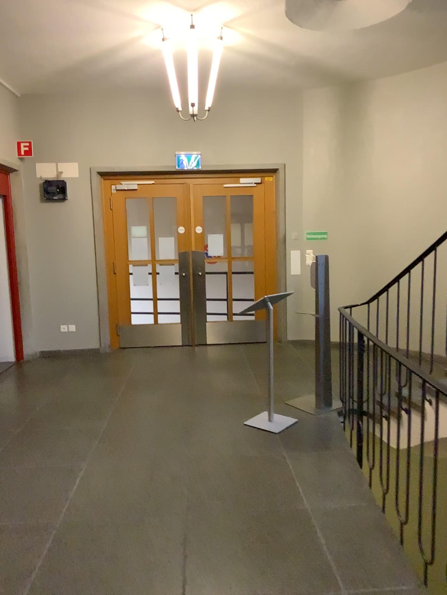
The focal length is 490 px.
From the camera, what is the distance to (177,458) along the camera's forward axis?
134 inches

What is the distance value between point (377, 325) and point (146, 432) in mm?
2028

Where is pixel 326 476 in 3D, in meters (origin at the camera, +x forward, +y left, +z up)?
(3.09, -0.65, -1.16)

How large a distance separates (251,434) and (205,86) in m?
3.00

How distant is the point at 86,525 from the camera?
263cm

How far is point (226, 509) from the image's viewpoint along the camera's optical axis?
2766mm

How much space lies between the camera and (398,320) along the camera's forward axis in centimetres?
367

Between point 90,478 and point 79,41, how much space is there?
372 cm

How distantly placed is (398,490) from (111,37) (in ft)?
13.8

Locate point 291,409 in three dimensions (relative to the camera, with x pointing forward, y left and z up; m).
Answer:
(4.30, -0.60, -1.03)

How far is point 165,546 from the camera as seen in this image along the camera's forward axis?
2.45 meters

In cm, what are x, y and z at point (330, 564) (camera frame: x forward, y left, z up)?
(228, -50, -127)

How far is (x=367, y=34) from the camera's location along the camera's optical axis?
4.40m

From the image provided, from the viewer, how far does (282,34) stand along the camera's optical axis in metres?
4.39

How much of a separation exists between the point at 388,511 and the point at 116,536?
4.72 ft

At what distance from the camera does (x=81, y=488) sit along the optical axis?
9.91 feet

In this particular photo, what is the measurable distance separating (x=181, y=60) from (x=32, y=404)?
11.1ft

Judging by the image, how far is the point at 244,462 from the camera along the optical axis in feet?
10.9
